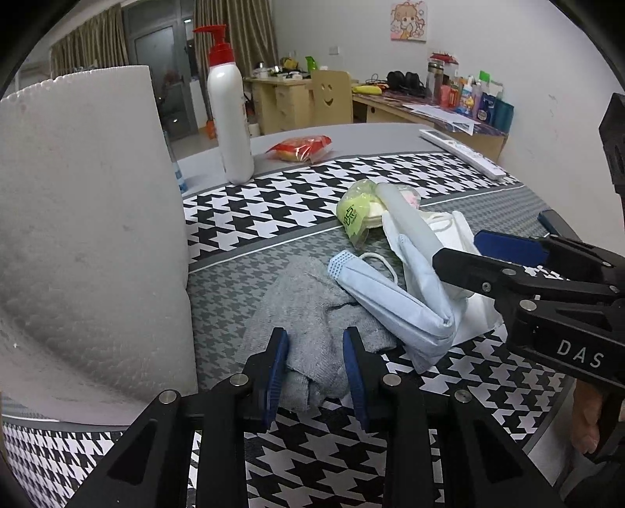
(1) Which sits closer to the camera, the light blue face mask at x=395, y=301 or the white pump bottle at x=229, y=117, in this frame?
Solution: The light blue face mask, by the look of it.
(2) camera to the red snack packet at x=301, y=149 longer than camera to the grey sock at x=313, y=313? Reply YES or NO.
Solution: YES
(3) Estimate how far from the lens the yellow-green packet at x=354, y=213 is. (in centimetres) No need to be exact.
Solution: The camera is 17 centimetres from the yellow-green packet at x=354, y=213.
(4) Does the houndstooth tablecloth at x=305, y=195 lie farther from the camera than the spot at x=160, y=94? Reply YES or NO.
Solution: NO
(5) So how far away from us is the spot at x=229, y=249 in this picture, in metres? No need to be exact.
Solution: About 0.19 metres from the camera.
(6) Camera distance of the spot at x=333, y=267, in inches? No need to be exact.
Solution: About 6 inches.
